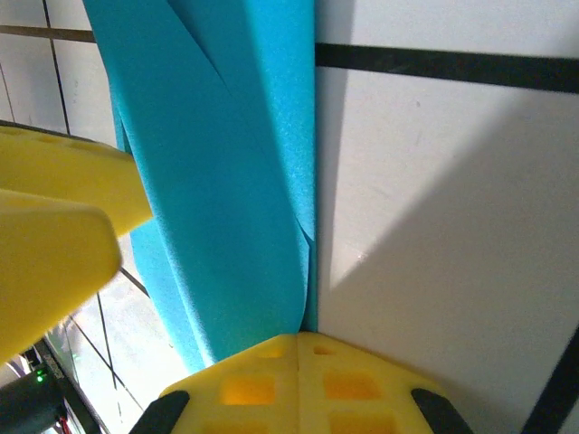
The spot at pixel <491, 414> appears at a camera distance of 63mm.
The spot at pixel <306, 244> lies at a distance from the spot at pixel <358, 389> of about 32mm.
Of the spot at pixel <77, 382> and the spot at pixel <358, 389>, the more distant from the viewpoint is the spot at pixel <77, 382>.
Looking through the camera, the spot at pixel <108, 327> is about 216mm away.
Seen from the camera, the spot at pixel <306, 244> lies at a depth of 81mm.
From the viewpoint of this photo, the spot at pixel <198, 31> is 81mm away.
A string stretched from the spot at pixel <198, 31> to the spot at pixel <108, 327> would measure 194mm.
The distance between the camera and the spot at pixel <465, 258> comes out to 59mm.
